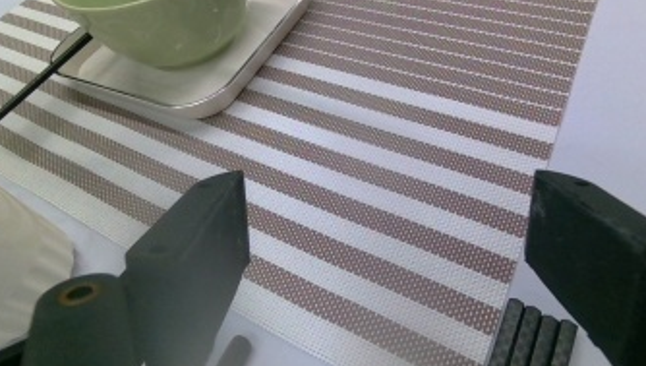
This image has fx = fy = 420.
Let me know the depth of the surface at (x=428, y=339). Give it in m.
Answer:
It's 0.164 metres away.
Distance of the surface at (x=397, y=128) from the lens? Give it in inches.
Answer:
About 8.9 inches from the camera.
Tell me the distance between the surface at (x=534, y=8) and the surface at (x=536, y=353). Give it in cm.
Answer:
Somewhere around 21.6 centimetres.
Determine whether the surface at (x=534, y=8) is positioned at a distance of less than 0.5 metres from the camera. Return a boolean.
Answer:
true
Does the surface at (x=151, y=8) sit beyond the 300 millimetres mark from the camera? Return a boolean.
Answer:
false
